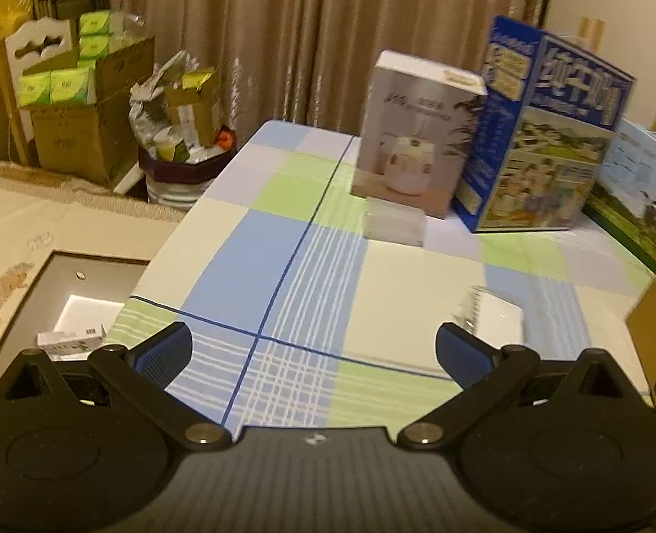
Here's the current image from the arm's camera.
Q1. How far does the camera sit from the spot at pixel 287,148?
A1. Around 558 mm.

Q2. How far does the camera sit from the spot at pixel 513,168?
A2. Around 405 mm.

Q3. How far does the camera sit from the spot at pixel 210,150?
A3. Around 957 mm.

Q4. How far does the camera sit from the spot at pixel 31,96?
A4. Around 671 mm.

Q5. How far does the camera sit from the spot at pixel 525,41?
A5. Around 312 mm.

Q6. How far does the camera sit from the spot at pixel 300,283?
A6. Around 358 mm.

